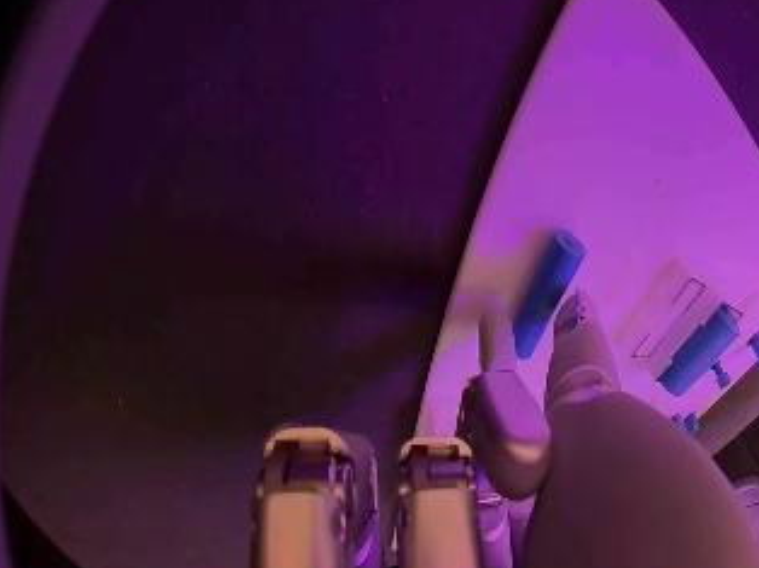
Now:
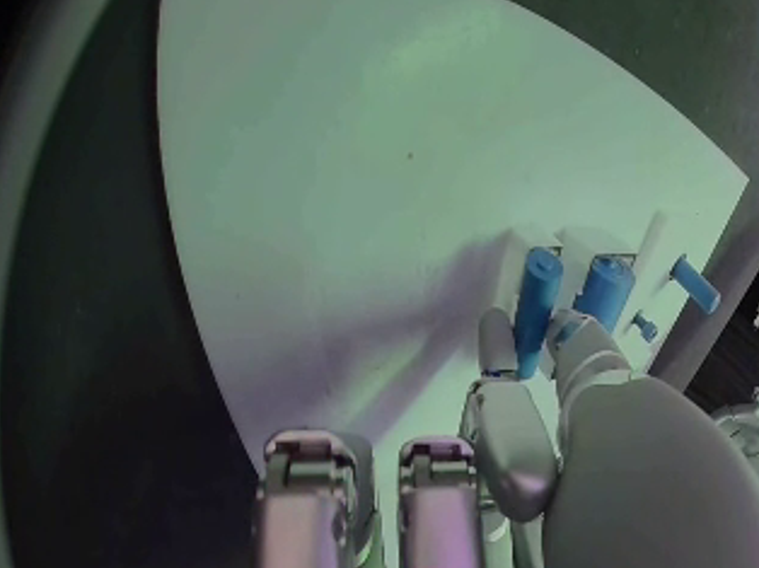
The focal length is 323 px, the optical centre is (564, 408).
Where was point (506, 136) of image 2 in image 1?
[701, 195]
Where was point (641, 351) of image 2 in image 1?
[705, 397]
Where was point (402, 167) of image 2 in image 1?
[646, 182]
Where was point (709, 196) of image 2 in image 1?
out of view
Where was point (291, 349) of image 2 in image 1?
[525, 256]
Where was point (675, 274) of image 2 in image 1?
[753, 342]
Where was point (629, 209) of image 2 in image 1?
[742, 277]
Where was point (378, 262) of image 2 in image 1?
[605, 233]
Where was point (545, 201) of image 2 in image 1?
[701, 248]
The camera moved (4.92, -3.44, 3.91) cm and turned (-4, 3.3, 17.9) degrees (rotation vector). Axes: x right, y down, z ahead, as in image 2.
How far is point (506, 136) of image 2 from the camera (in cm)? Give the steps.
In image 1: (701, 195)
Lens distortion: too large to triangulate
Depth ≈ 9.6 cm
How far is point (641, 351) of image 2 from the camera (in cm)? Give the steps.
In image 1: (705, 397)
Lens distortion: too large to triangulate
Depth ≈ 33.0 cm
